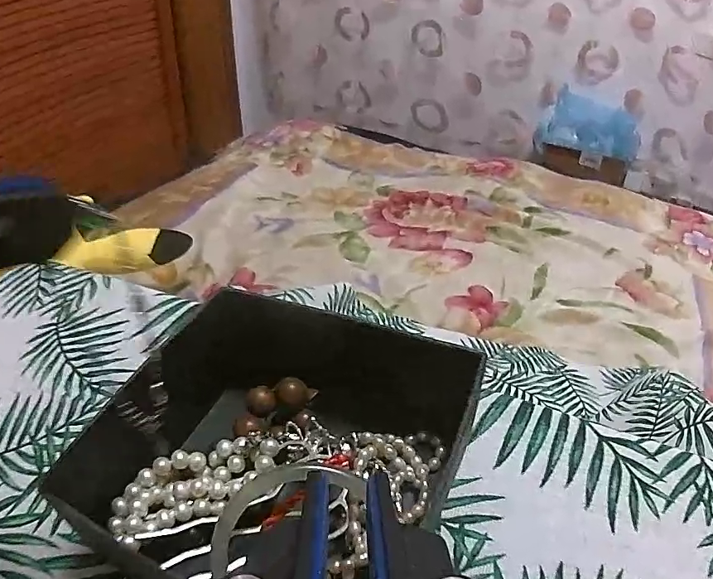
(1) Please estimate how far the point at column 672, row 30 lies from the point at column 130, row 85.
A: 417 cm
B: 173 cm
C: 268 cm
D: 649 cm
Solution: B
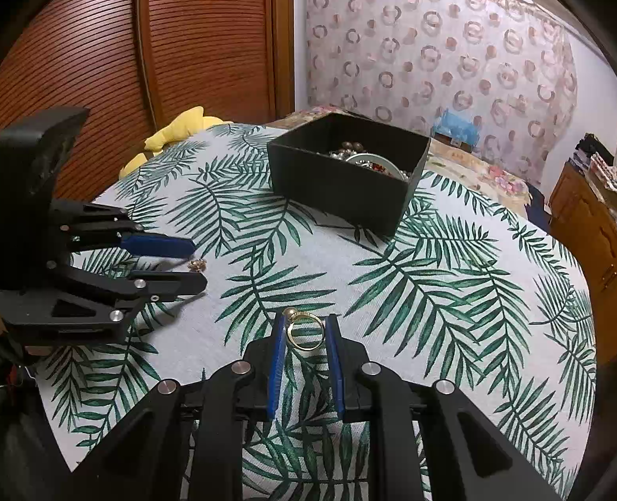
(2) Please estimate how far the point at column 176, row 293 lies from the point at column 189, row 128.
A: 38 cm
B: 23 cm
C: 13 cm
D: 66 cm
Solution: D
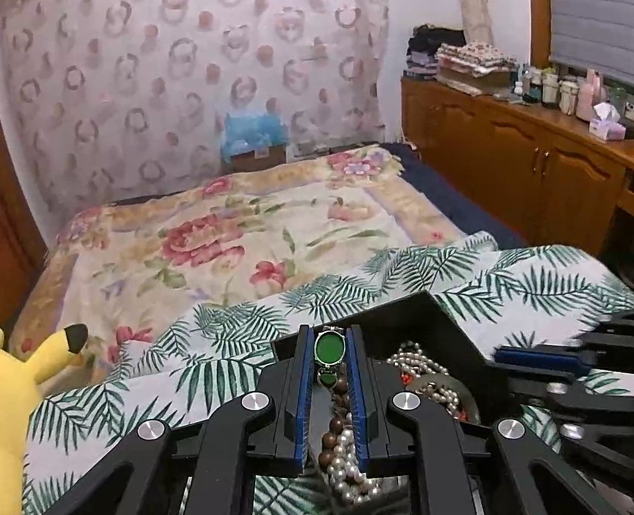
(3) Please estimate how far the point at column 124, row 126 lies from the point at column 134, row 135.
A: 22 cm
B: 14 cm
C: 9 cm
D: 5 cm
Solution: C
